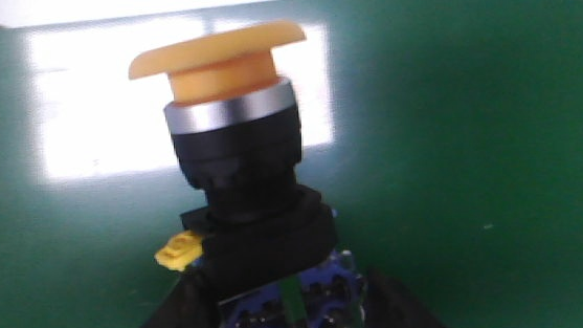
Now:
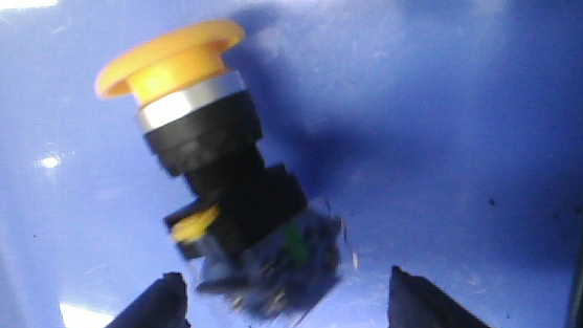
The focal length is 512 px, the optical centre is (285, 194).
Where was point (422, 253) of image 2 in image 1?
out of view
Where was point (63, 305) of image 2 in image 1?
out of view
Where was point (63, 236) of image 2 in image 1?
out of view
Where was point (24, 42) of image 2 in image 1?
out of view
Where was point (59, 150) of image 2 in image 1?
out of view
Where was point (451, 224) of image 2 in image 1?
out of view
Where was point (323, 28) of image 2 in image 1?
out of view
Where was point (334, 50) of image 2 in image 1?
out of view
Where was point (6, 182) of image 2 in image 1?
out of view
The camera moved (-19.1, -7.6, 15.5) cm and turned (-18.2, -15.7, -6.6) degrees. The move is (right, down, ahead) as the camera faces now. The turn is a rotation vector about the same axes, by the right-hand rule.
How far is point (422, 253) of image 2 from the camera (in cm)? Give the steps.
In image 1: out of view, so can't triangulate
Estimated depth ≈ 16.1 cm
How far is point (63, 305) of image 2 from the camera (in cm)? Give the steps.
In image 1: out of view, so can't triangulate
Estimated depth ≈ 21.0 cm
